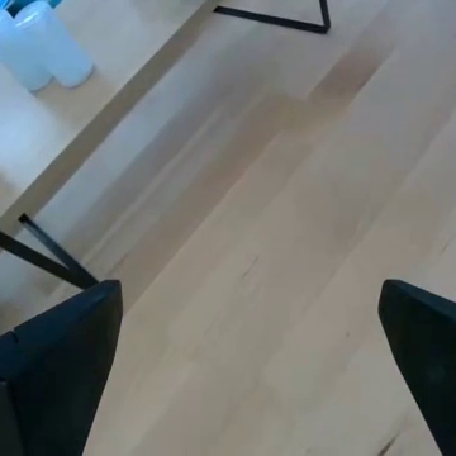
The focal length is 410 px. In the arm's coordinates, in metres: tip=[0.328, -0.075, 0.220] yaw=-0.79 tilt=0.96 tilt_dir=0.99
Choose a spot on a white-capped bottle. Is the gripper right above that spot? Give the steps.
White-capped bottle: pixel (65, 58)
Going straight down, the gripper lands at: (317, 428)
Offset right in the image ≈ -0.154 m
Offset up in the image ≈ 0.260 m
Image right, in the arm's axes = (cos(yaw), sin(yaw)) = (cos(-0.79), sin(-0.79)) = (0.704, -0.710)
Image up, in the arm's axes = (-sin(yaw), cos(yaw)) = (0.710, 0.704)
Move = offset right × image right + offset up × image up = -0.154 × (0.704, -0.710) + 0.260 × (0.710, 0.704) = (0.076, 0.292) m
Target = tip + move = (0.328, -0.075) + (0.076, 0.292) = (0.404, 0.217) m
Distance to move = √(0.076² + 0.292²) = 0.302 m
Lined up (within 0.02 m)? 0.302 ≥ 0.02, so no
